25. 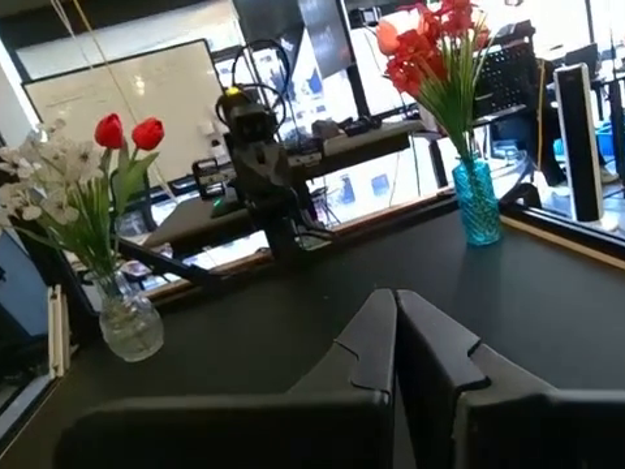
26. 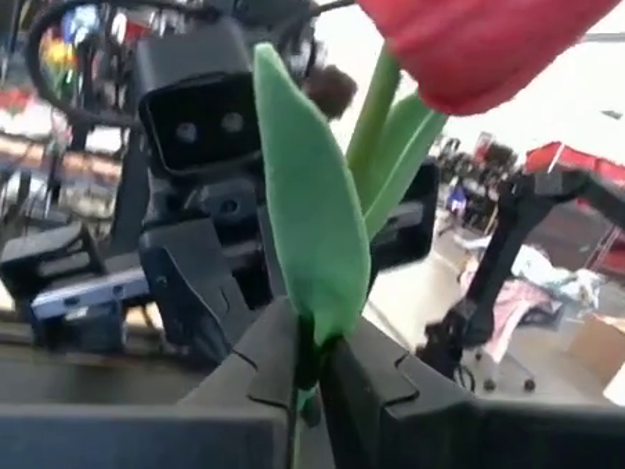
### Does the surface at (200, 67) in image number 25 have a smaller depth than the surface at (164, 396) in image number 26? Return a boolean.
False

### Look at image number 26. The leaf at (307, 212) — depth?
8.4 centimeters

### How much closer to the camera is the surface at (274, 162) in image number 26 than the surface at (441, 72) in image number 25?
43.1 centimeters

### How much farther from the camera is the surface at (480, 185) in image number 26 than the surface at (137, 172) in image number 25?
501.2 centimeters

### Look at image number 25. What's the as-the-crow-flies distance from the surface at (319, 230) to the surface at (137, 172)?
32.4 centimeters

